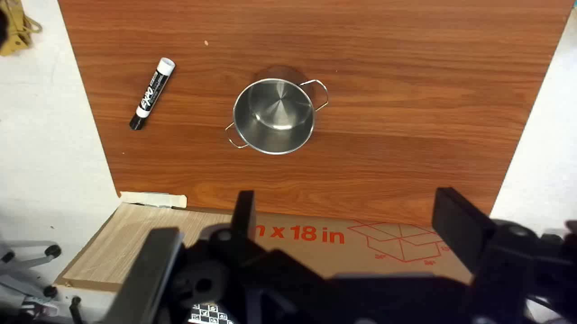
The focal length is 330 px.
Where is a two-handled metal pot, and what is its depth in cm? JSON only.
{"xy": [275, 118], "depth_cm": 43.9}
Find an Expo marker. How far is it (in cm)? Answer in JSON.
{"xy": [153, 95], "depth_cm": 44.5}
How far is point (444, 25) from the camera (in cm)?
37.2
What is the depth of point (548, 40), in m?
0.365
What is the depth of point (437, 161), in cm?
45.6
